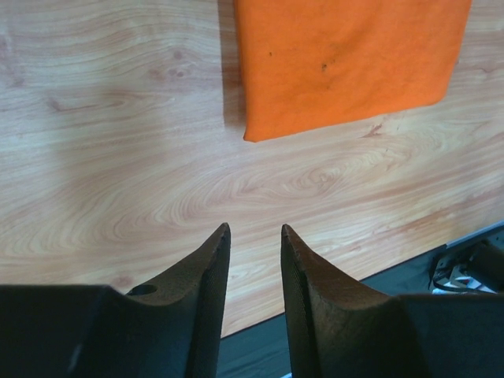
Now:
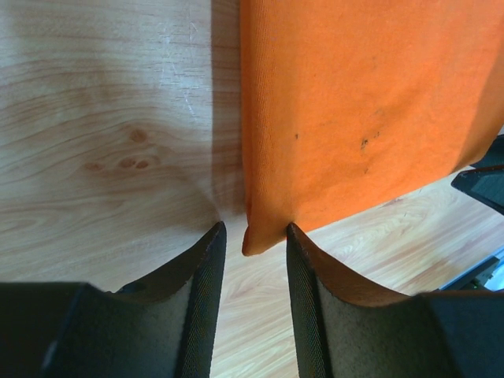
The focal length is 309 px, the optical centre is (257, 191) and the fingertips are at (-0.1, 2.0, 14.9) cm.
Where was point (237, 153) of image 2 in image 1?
[238, 73]
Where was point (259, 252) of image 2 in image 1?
[255, 140]
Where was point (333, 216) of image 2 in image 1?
[307, 122]
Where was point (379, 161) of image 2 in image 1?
[338, 82]
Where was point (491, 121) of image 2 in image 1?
[441, 61]
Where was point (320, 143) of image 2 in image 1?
[289, 63]
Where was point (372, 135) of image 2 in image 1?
[329, 61]
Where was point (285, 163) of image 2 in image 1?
[264, 71]
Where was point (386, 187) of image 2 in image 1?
[349, 104]
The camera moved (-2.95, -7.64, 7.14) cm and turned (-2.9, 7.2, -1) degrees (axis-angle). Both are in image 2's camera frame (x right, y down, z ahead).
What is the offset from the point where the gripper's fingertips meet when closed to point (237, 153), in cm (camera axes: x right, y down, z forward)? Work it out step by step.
Same point in image 1: (238, 73)
Lens distortion: small
With the camera's turn undone = (238, 73) rotated by (2.9, -7.2, 1) degrees = (200, 52)
Parallax in y = 52 − 153 = -101 px
Pixels from centre = 52 − 191 = -139 px
Depth = (focal length × move down − pixels from centre × move ahead) ÷ parallax = (309 × (-7.64) − (-139) × 7.14) ÷ (-101) = (-2360.76 − (-992.46)) ÷ (-101) = -1368.3 ÷ (-101) = 13.5 cm
Right of the camera = (x − centre x) × depth ÷ focal length = (237 − 257) × 13.5 ÷ 309 = -0.9 cm
Down from the camera = (y − centre y) × depth ÷ focal length = (153 − 191) × 13.5 ÷ 309 = -1.7 cm
From the fingertips = (right, down, depth) − fingertips = (-0.9, -1.7, 13.5) − (-0.1, 2.0, 14.9) = (-0.8, -3.7, -1.4) cm
Between the fingers? no
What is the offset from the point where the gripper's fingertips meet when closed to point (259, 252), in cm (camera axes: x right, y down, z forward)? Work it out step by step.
Same point in image 1: (255, 140)
Lens distortion: small
With the camera's turn undone = (255, 140) rotated by (2.9, -7.2, 1) degrees = (217, 123)
Parallax in y = 123 − 252 = -129 px
Pixels from centre = 123 − 191 = -68 px
Depth = (focal length × move down − pixels from centre × move ahead) ÷ parallax = (309 × (-7.64) − (-68) × 7.14) ÷ (-129) = (-2360.76 − (-485.52)) ÷ (-129) = -1875.24 ÷ (-129) = 14.5 cm
Right of the camera = (x − centre x) × depth ÷ focal length = (259 − 257) × 14.5 ÷ 309 = 0.1 cm
Down from the camera = (y − centre y) × depth ÷ focal length = (252 − 191) × 14.5 ÷ 309 = 2.9 cm
From the fingertips = (right, down, depth) − fingertips = (0.1, 2.9, 14.5) − (-0.1, 2.0, 14.9) = (0.2, 0.9, -0.4) cm
Between the fingers? yes
